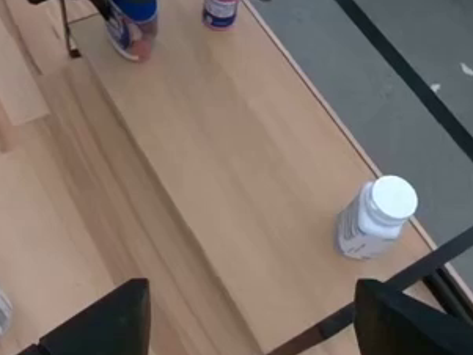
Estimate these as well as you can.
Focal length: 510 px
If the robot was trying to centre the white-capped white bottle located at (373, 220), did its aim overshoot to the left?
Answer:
Yes
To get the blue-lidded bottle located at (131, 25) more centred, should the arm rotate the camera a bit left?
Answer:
Yes
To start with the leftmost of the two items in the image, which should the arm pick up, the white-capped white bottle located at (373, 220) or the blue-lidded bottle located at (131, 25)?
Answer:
The blue-lidded bottle
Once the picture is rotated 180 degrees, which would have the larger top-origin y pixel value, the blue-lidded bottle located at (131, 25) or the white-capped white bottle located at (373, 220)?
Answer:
The blue-lidded bottle
